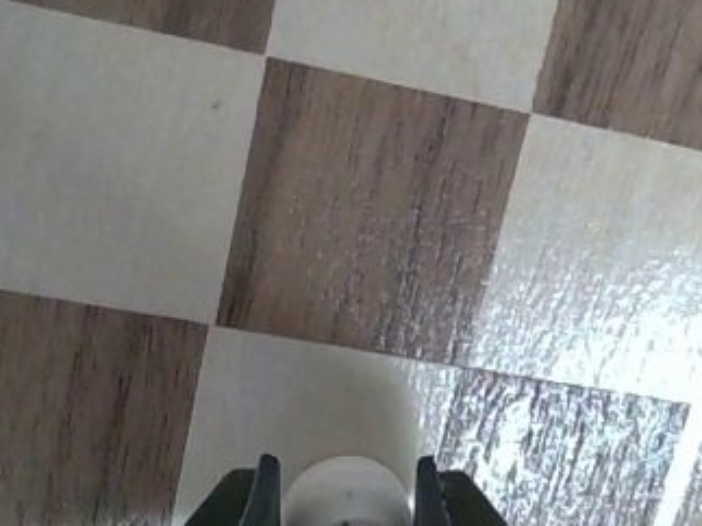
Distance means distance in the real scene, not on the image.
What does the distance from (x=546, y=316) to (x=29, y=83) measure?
0.208 feet

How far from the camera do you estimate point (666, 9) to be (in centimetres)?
9.3

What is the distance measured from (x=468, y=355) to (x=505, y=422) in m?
0.01

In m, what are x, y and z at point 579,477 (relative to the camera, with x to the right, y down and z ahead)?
(0.028, 0.027, 0.108)

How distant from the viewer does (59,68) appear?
3.44 inches

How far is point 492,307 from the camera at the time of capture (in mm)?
100

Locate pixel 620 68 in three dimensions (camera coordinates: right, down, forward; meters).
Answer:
(0.030, -0.022, 0.094)

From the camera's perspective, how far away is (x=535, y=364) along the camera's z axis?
0.338ft

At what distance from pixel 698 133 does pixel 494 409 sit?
40 millimetres

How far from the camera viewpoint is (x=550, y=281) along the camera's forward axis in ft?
0.33

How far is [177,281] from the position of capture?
9.5 cm

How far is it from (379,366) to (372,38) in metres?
0.04

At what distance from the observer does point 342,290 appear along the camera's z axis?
0.320ft

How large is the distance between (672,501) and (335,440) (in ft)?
0.15

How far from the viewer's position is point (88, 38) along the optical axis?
0.09 m

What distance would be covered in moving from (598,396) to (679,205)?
0.03 m

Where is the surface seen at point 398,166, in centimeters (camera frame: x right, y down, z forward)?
(0.5, -1.1, 9.4)

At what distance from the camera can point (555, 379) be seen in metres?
0.10
